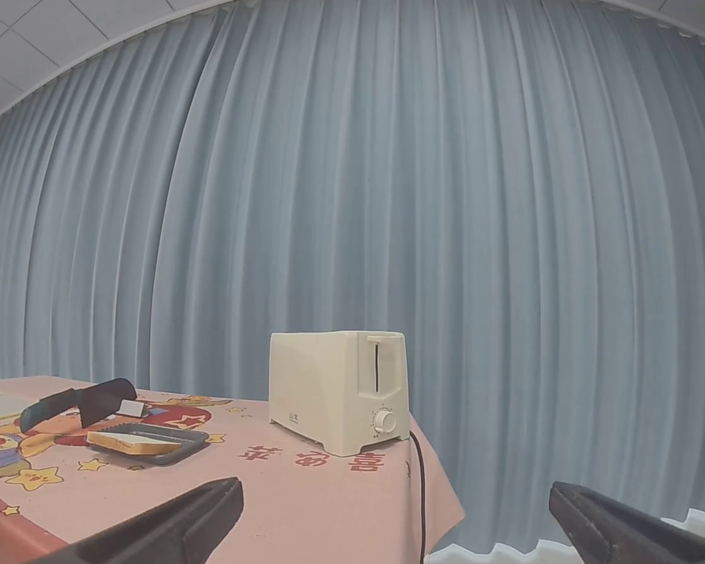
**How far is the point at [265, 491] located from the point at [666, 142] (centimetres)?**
As the crow flies, the point at [265, 491] to the point at [666, 142] is 203.6 centimetres.

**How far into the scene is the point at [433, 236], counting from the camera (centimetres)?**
Measured from the camera, the point at [433, 236] is 124.3 centimetres away.

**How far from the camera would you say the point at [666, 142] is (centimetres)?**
In this image, the depth of the point at [666, 142] is roughly 112.3 centimetres.

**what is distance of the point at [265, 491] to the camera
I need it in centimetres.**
Along the camera's viewing axis, the point at [265, 491] is 28.4 centimetres out.

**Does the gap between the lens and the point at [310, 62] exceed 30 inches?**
Yes.

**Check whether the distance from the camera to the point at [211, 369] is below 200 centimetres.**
Yes.

